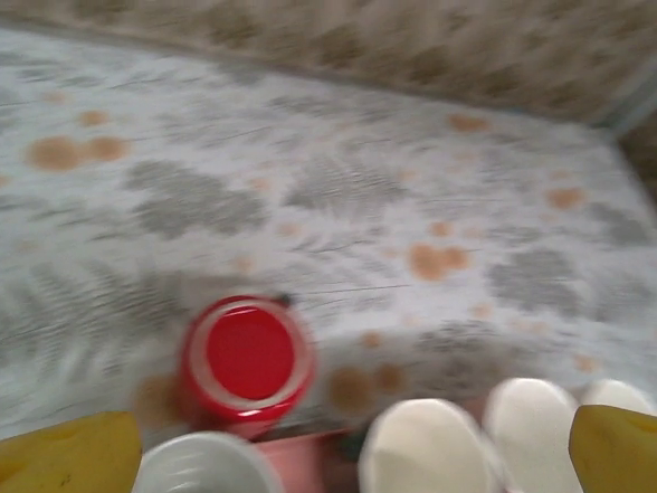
Query: To put the red mug at column 248, row 352 where the white mug at column 429, row 483 is, should it go right or left in the photo?
Result: Right.
Query: Would the fingertips undershoot the level of the white mug at column 429, row 483 were the gripper moved 30 centimeters forward along its axis?
Result: No.
Query: In image coordinates, must the white mug at column 429, row 483 move up or down to reach the red mug at column 248, row 352?
Result: Up.
